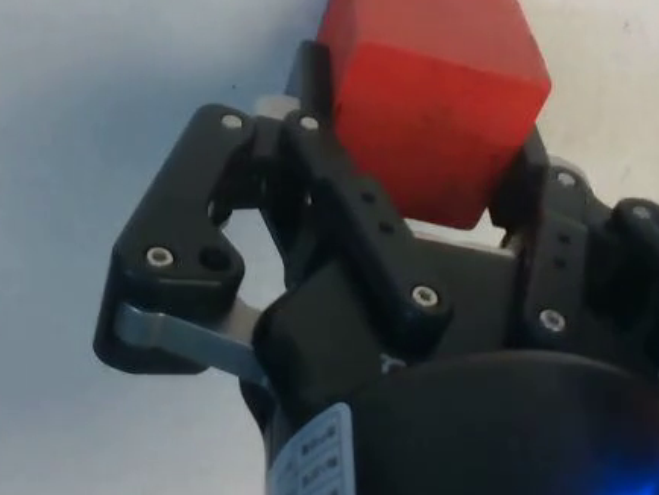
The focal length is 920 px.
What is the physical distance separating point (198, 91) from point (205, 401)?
0.15 meters

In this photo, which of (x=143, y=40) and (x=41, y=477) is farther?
(x=41, y=477)

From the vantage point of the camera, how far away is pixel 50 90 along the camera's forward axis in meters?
0.27

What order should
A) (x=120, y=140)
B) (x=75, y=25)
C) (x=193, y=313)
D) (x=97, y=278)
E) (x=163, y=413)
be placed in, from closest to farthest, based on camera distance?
(x=193, y=313) < (x=75, y=25) < (x=120, y=140) < (x=97, y=278) < (x=163, y=413)

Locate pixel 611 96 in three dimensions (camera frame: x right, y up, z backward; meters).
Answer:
(0.085, 0.046, -0.282)

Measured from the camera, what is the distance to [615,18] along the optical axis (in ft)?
0.87

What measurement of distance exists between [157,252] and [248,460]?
0.26 metres

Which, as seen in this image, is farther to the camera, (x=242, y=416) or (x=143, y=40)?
(x=242, y=416)

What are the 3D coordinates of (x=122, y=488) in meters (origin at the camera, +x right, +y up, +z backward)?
(-0.092, -0.106, -0.409)

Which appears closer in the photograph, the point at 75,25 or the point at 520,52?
the point at 520,52

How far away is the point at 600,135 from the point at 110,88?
5.95 inches

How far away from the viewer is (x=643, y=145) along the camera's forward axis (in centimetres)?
29.5

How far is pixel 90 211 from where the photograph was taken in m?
0.30

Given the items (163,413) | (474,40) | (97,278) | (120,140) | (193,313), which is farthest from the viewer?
(163,413)

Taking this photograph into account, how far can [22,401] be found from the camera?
0.37 metres

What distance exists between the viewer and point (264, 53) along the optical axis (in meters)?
0.27

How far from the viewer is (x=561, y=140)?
292 mm

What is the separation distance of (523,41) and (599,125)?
6.8cm

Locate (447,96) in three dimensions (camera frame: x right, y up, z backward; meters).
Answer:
(0.027, 0.034, -0.211)

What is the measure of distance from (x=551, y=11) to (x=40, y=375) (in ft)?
0.75

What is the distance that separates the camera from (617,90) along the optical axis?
28.1cm

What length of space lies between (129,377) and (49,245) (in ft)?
0.24

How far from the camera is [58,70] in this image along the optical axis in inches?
10.49
